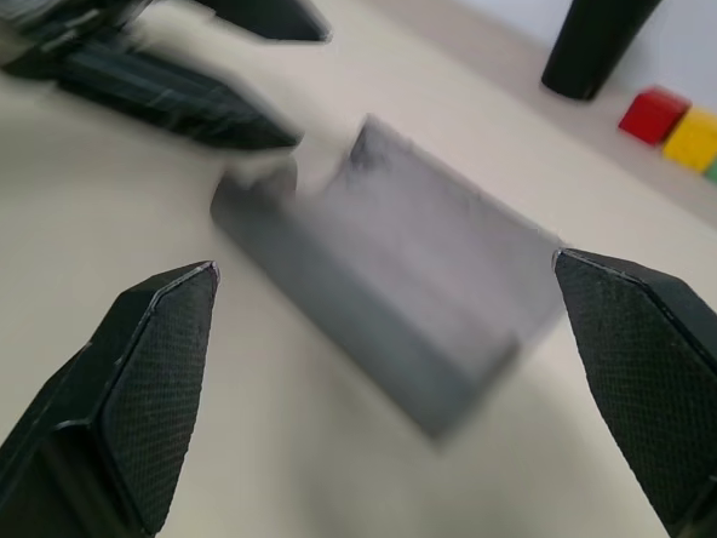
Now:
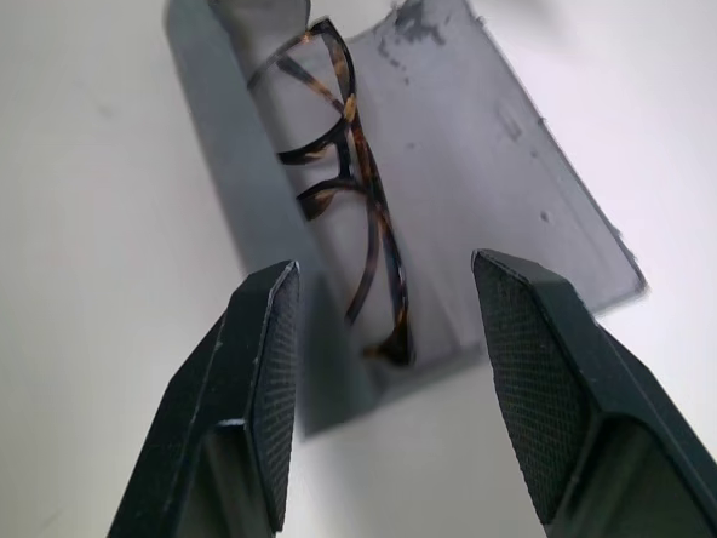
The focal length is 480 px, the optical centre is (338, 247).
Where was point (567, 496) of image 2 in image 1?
on the gripper
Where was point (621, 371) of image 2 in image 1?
on the gripper
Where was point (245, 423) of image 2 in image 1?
on the gripper
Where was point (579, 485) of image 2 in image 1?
on the gripper
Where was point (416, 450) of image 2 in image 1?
out of view
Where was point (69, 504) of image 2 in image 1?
out of view
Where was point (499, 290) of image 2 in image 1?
on the gripper
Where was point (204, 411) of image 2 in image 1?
on the gripper
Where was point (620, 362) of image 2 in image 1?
on the gripper
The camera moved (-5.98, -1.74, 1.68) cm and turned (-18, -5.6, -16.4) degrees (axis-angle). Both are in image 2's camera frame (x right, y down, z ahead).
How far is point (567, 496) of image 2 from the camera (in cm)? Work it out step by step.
Match in image 1: it moves with the camera, so can't triangulate
Depth ~ 6.4 cm
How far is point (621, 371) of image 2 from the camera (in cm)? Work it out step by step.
Match in image 1: it moves with the camera, so can't triangulate
Depth ~ 6.2 cm
